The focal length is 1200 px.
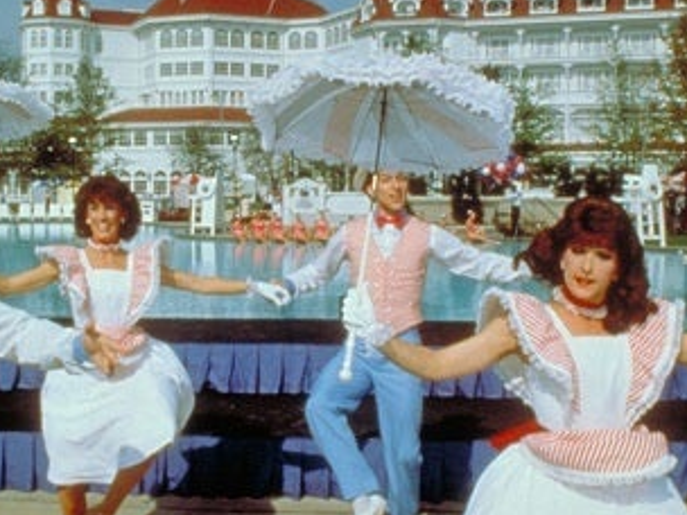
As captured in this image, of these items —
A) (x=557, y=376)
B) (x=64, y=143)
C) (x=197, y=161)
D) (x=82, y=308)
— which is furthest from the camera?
(x=197, y=161)

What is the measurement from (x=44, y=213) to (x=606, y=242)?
46563 millimetres

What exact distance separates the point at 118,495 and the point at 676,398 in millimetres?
5263

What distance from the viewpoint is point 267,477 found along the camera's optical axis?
773cm

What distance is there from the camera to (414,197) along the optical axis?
42.7 meters

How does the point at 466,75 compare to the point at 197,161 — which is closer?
the point at 466,75

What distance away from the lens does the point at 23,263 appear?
92.3 ft

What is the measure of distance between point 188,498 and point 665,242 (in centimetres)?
2745

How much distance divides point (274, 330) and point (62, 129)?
150ft

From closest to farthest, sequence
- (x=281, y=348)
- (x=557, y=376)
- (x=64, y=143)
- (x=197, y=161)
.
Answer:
(x=557, y=376) → (x=281, y=348) → (x=64, y=143) → (x=197, y=161)

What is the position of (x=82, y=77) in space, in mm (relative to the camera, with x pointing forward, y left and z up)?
(63839, 13939, 9592)

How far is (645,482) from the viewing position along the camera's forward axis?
12.2 ft

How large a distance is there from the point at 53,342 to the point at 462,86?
3408 mm

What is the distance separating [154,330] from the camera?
11383 mm

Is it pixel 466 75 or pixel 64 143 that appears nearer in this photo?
pixel 466 75

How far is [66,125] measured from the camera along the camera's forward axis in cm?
5531

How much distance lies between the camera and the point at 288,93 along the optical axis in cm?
710

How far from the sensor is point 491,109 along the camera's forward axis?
6702 mm

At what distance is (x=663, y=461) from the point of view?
373cm

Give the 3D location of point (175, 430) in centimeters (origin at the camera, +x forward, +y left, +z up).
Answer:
(631, 88, -90)

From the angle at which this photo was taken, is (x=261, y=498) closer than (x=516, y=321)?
No

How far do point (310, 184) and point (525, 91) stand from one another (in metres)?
11.6

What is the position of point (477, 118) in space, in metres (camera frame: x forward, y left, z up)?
(7.07, -0.79, 0.82)
